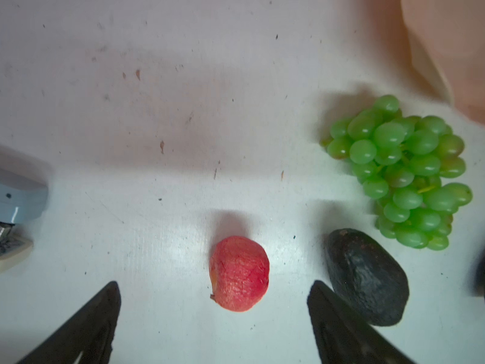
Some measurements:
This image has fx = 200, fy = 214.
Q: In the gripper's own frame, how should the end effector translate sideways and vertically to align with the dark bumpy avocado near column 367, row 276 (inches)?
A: 5.3in to the right; 2.4in down
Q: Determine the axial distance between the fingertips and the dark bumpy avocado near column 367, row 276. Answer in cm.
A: Approx. 5.7cm
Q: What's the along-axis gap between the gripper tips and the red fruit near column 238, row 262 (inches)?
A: Approx. 2.3in
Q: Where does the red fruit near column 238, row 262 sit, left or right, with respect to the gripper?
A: Right
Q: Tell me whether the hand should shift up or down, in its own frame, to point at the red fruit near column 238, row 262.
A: Down
